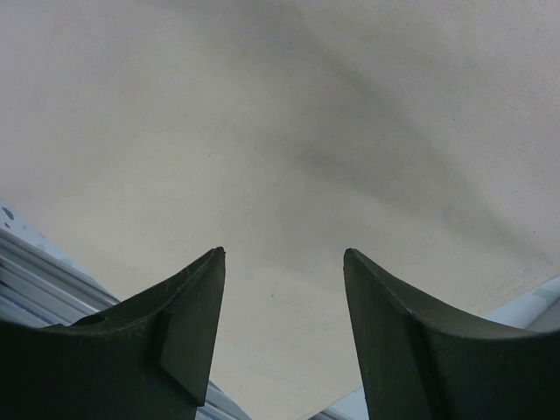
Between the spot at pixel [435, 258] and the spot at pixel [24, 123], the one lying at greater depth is the spot at pixel [24, 123].
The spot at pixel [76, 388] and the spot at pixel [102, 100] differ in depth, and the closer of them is the spot at pixel [76, 388].
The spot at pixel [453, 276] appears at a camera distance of 0.22 m.
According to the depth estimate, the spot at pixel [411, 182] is 0.20 m from the camera.
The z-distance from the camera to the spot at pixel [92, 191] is 0.29 m.
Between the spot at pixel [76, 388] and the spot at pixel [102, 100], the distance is 0.25 m.
